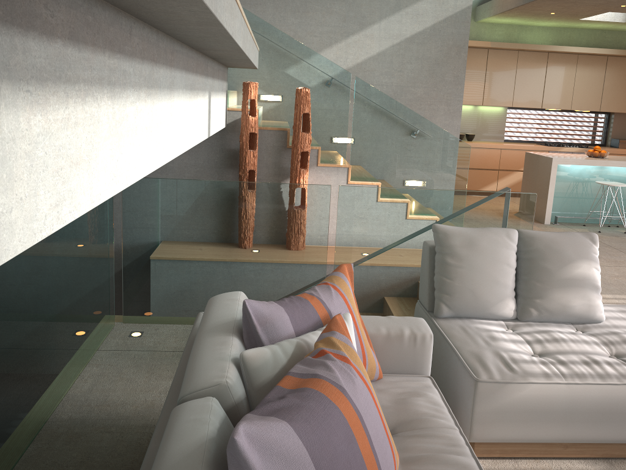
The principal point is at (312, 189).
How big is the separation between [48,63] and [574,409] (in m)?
2.38

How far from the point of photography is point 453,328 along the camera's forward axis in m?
2.78

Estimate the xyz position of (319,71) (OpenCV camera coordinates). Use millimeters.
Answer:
(65, -1187, 5454)

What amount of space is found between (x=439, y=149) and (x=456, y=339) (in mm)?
3292

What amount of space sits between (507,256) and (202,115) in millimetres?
2108

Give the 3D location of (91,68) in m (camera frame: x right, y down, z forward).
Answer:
(-0.59, -0.32, 1.44)

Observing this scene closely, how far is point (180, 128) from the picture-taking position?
2816mm

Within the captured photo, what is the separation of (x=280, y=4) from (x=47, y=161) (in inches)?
229

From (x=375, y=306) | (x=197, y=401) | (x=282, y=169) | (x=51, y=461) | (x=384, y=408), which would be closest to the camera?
(x=197, y=401)

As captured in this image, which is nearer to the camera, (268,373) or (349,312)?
(268,373)

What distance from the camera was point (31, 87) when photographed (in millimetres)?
1096

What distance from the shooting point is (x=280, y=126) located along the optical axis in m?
5.52

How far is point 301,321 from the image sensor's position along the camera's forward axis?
1872 mm

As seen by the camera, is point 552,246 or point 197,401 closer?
point 197,401

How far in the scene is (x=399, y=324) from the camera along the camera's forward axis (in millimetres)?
2357

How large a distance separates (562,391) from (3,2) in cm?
242

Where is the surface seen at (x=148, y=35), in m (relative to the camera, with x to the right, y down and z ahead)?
(-0.63, -0.59, 2.06)

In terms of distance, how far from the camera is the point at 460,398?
7.92ft

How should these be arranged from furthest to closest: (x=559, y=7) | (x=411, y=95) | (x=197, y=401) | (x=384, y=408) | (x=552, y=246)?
(x=559, y=7) > (x=411, y=95) > (x=552, y=246) > (x=384, y=408) > (x=197, y=401)

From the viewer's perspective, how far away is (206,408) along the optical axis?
137 cm

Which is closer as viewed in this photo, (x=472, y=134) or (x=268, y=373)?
(x=268, y=373)

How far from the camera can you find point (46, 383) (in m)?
2.47

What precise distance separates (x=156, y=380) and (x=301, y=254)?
3.87ft
